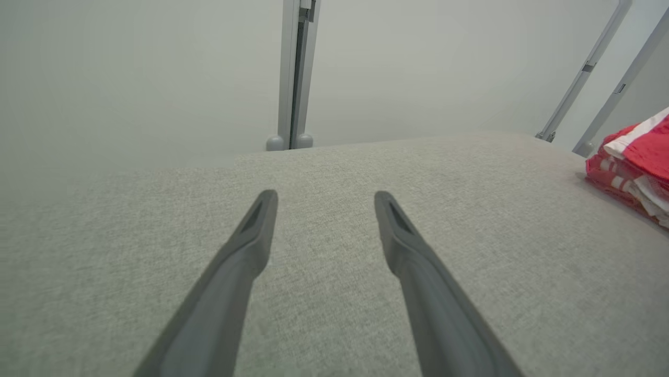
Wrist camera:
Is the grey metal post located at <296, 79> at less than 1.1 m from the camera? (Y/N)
Y
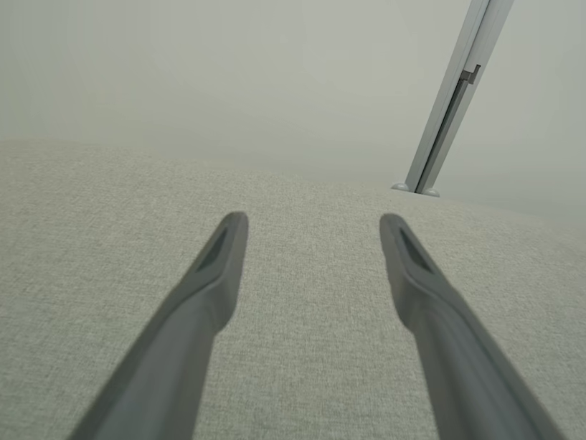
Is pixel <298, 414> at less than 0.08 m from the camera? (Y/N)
N
